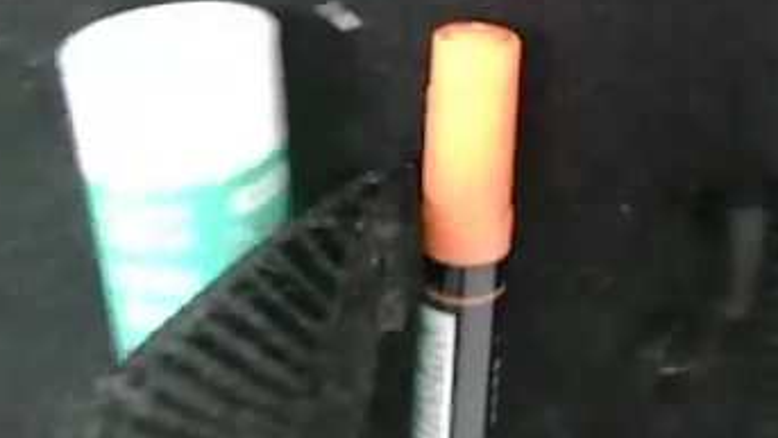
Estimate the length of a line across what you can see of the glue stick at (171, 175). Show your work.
Physical size ≈ 2.1 cm
Endpoints: (84, 193), (288, 152)
Size in pixels = sqrt((288 - 84)^2 + (193 - 152)^2) = 208 px
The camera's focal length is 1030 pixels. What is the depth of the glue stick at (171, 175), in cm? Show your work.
Distance = focal length * physical size / size in pixels = 1030 * 2.1 / 208 = 10.4 cm
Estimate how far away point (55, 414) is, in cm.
13.6
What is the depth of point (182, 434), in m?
0.089
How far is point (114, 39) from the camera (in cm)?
10.4
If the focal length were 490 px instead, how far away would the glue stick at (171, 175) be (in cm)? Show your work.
Distance = focal length * physical size / size in pixels = 490 * 2.1 / 208 = 4.9 cm
